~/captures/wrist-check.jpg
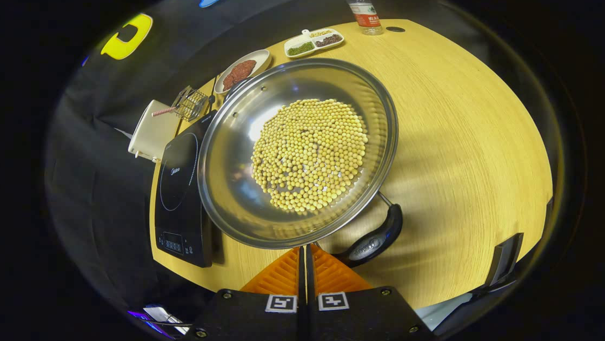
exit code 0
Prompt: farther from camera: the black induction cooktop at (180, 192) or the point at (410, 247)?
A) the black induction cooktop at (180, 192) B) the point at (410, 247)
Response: A

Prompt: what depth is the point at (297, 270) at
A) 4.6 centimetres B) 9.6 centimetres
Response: B

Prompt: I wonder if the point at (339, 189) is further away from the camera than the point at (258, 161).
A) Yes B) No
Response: B

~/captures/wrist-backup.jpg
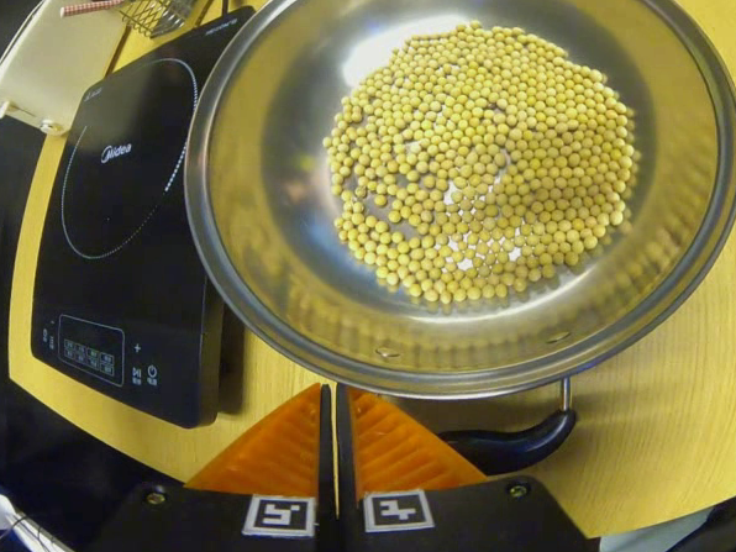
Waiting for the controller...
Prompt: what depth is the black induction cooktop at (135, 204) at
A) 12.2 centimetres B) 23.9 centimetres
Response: B

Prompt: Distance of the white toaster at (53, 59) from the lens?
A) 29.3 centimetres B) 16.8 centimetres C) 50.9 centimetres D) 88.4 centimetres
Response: A

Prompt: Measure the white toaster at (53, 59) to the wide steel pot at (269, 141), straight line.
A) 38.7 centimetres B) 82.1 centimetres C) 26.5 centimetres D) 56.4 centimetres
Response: A

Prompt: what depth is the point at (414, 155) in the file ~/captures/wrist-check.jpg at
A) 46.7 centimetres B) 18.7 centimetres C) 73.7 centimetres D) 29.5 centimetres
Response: B

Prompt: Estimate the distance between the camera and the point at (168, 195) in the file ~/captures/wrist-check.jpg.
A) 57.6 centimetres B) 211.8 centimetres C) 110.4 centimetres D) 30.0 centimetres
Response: D

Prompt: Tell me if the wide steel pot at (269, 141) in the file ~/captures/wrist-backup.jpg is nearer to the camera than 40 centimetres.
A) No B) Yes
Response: B

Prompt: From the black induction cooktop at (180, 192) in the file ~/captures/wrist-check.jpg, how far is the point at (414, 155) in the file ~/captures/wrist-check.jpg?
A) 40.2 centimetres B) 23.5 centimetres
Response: A

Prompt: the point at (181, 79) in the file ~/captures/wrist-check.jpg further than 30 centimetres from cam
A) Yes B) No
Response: A

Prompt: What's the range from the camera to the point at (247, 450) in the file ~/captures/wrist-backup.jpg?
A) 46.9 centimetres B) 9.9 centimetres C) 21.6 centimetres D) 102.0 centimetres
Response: B

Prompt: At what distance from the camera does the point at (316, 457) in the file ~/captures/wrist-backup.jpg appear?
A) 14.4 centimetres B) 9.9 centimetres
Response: B

